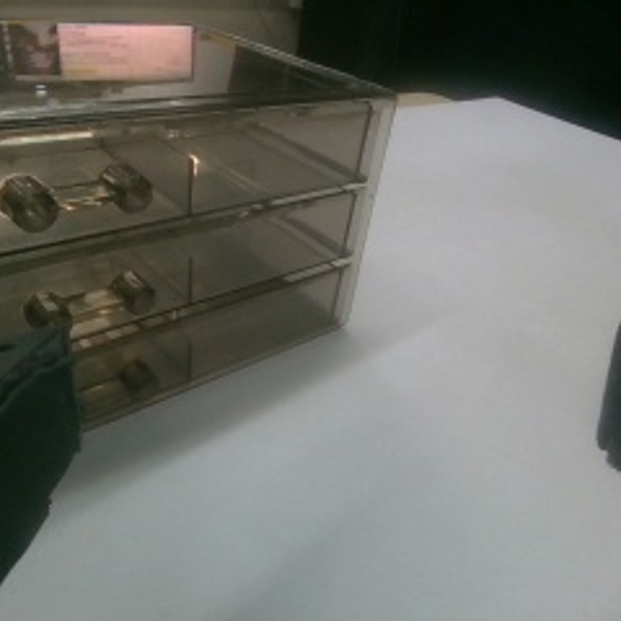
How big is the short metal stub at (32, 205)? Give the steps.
Actual span ≈ 1.5 cm
Endpoints: (3, 181), (53, 223)
Span in the image = √((53 - 3)² + (223 - 181)²) = 65 px
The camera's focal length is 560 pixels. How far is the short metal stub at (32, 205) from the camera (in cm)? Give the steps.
Distance = focal length × actual span / span in the image = 560 × 1.5 / 65 = 12.9 cm
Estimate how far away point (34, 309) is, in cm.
15.1
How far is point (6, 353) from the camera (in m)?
0.077
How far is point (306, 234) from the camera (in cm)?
21.0
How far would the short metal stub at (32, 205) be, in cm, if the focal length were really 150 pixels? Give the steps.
Distance = focal length × actual span / span in the image = 150 × 1.5 / 65 = 3.5 cm
